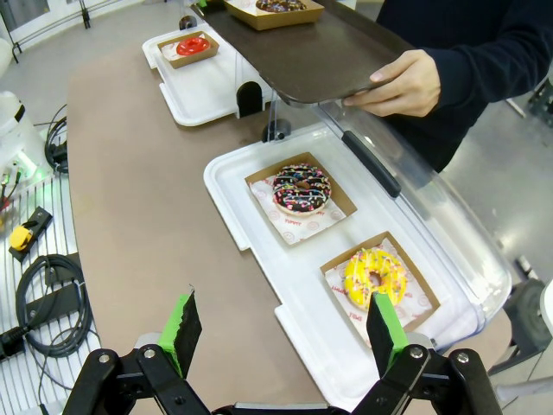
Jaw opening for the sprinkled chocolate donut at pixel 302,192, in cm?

9.1 cm

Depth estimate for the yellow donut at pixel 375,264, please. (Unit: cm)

42.8 cm

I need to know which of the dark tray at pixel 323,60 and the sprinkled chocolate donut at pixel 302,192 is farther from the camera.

The sprinkled chocolate donut

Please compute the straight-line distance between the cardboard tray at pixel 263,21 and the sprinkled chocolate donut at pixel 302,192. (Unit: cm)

28.9 cm

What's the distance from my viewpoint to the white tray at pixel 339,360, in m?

0.385 m

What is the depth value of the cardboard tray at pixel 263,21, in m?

0.440 m

